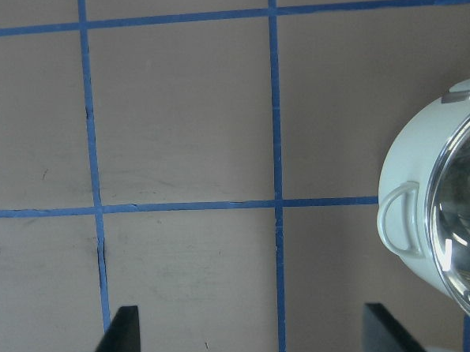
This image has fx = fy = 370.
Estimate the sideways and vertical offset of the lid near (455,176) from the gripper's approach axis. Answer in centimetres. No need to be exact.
25 cm to the right / 4 cm up
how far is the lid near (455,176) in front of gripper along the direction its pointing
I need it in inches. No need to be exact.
10 in
